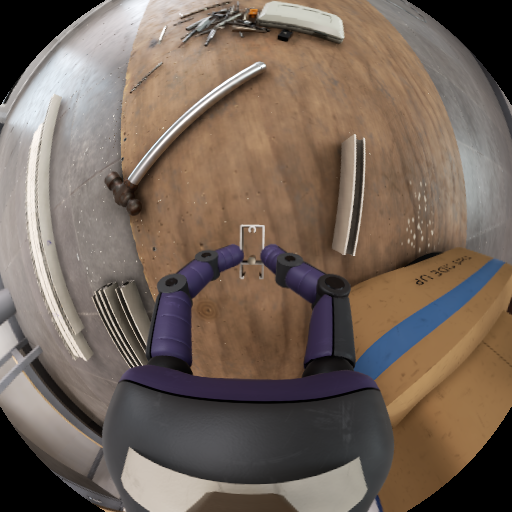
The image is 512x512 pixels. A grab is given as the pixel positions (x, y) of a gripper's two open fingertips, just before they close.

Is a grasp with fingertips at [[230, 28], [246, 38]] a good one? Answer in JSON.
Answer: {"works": true}

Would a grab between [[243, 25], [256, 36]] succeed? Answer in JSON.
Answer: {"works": false, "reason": "blocked"}

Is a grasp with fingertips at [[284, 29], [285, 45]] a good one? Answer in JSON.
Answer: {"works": false, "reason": "blocked"}

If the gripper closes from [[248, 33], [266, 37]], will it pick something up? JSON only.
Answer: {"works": false, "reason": "misses"}

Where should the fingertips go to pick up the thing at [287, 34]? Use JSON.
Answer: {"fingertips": [[273, 33], [296, 40]]}

